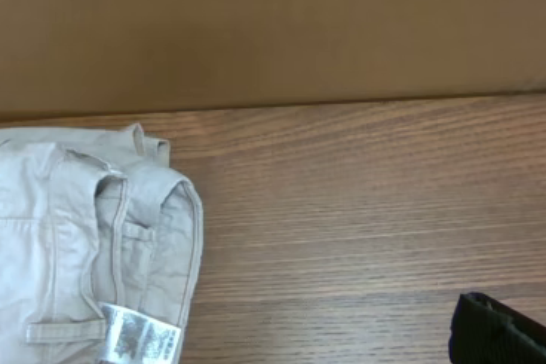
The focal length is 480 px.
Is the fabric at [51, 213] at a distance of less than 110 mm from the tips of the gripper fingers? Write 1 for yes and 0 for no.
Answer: 0
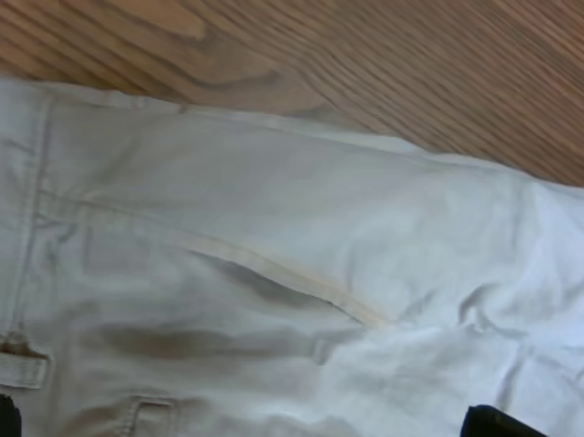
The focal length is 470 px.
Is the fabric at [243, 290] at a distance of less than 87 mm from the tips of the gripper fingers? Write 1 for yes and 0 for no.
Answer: 0
